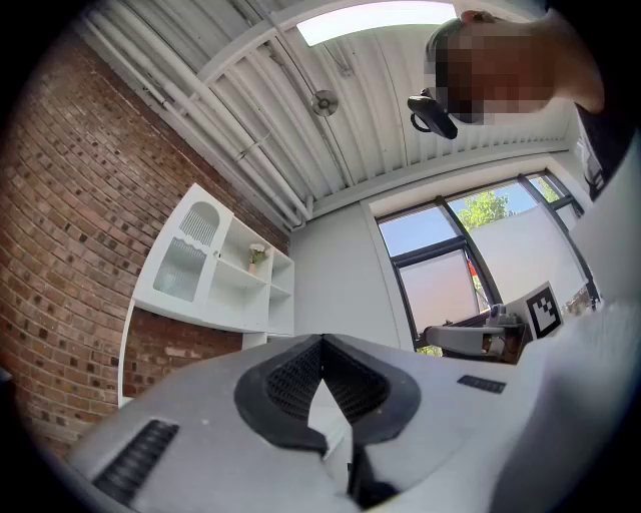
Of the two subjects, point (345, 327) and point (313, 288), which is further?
point (313, 288)

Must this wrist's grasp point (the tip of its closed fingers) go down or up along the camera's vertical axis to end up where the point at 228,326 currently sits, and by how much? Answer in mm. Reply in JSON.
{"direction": "down", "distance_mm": 313}

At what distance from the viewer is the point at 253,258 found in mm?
1101

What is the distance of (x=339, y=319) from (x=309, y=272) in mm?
656

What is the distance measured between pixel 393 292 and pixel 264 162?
1.664m

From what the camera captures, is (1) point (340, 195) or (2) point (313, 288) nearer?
(2) point (313, 288)

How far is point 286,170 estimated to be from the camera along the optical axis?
5.880 ft

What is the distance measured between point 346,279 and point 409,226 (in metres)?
1.103

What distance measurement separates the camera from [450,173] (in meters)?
1.507

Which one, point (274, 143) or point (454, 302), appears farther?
point (274, 143)

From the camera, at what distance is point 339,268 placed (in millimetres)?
1612

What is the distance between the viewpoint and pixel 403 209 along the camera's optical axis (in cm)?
193.2

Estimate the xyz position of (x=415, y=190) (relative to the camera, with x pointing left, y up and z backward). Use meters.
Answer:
(-1.181, 0.854, -1.700)

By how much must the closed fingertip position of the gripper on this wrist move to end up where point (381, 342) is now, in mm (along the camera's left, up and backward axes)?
(-447, -630, -962)

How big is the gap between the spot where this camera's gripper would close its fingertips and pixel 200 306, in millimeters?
765

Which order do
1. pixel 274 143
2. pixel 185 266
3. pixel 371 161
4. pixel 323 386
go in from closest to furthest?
pixel 185 266, pixel 323 386, pixel 274 143, pixel 371 161

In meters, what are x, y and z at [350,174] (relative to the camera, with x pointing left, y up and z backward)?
(-0.360, 1.132, -1.925)

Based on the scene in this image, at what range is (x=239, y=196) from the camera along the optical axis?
1.515m

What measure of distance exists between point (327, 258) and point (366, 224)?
607mm

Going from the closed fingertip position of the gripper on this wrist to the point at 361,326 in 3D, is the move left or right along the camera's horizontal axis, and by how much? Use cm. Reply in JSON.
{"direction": "right", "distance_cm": 31.0}

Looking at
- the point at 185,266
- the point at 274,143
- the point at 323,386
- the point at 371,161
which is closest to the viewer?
the point at 185,266

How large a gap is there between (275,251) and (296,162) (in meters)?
1.211

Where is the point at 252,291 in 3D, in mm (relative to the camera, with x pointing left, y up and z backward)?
(546, -265, -1086)

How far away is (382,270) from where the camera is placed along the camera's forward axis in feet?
4.530

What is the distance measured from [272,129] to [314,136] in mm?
482

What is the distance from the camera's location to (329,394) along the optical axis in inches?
38.43

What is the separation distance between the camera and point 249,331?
846 millimetres
